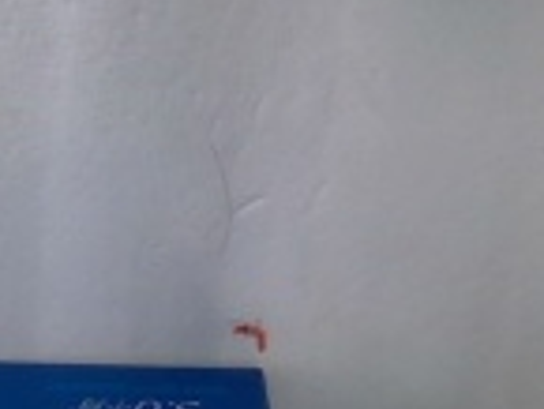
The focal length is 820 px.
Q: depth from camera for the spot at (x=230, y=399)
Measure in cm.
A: 21.8cm
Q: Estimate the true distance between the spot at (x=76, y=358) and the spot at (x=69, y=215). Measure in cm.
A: 4.3cm
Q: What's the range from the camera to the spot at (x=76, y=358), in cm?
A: 23.5cm
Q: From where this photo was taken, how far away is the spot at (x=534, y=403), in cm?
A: 25.2cm
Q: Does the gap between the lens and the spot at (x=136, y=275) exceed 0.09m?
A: yep
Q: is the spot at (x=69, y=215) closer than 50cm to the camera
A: yep
